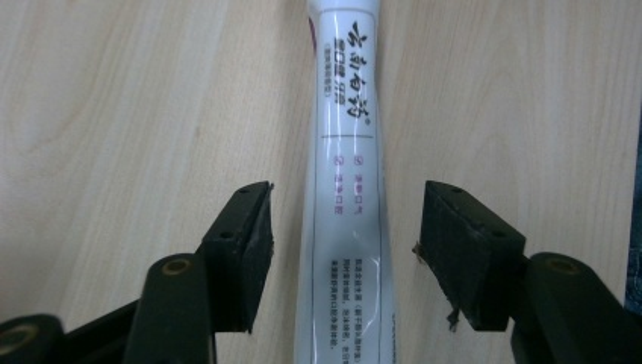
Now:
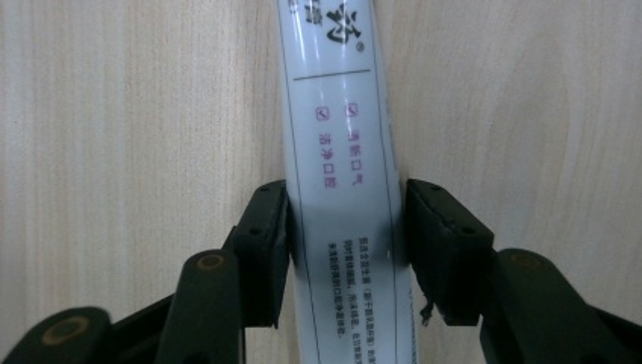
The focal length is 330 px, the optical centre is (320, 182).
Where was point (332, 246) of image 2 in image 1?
[334, 263]
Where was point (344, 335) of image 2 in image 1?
[335, 347]
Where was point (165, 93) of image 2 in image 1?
[222, 142]
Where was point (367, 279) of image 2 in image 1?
[358, 297]
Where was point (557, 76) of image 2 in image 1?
[506, 165]
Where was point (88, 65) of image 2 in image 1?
[172, 117]
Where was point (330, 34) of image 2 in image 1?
[349, 111]
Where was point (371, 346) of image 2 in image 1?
[358, 362]
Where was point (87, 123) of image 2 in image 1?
[159, 156]
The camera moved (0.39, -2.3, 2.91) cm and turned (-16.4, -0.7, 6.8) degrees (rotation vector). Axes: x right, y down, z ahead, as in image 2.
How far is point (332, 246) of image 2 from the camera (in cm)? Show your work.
Same point in image 1: (334, 263)
Lens distortion: small
With the camera's turn undone = (334, 263) rotated by (16.4, 0.7, -6.8) degrees = (341, 165)
Shift in y = 165 - 246 = -81 px
Pixels from centre = 165 - 182 = -17 px
Depth = (focal length * move down - pixels from centre * move ahead) / shift = (330 * (-2.3) - (-17) * 2.91) / (-81) = (-759 - (-49.47)) / (-81) = -709.53 / (-81) = 8.8 cm
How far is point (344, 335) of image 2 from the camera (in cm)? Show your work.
Same point in image 1: (335, 347)
Lens distortion: small
With the camera's turn undone = (335, 347) rotated by (16.4, 0.7, -6.8) degrees = (350, 239)
Shift in y = 239 - 335 = -96 px
Pixels from centre = 239 - 182 = 57 px
Depth = (focal length * move down - pixels from centre * move ahead) / shift = (330 * (-2.3) - 57 * 2.91) / (-96) = (-759 - 165.87) / (-96) = -924.87 / (-96) = 9.6 cm
